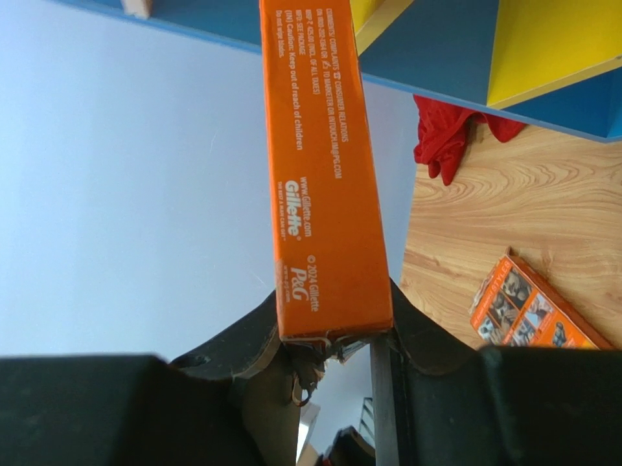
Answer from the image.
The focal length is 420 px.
[INFO] front-most of the box at (322, 166), the surface at (216, 307): the box at (322, 166)
[INFO] the surface at (300, 73) / the box at (322, 166) distance: 27mm
[INFO] camera range to the surface at (148, 224): 690mm
[INFO] the surface at (427, 312) depth estimate: 629mm
[INFO] the surface at (300, 73) vs the surface at (115, 331) farther: the surface at (115, 331)
[INFO] range to the surface at (89, 48): 643mm
[INFO] measured depth of the surface at (426, 202): 677mm
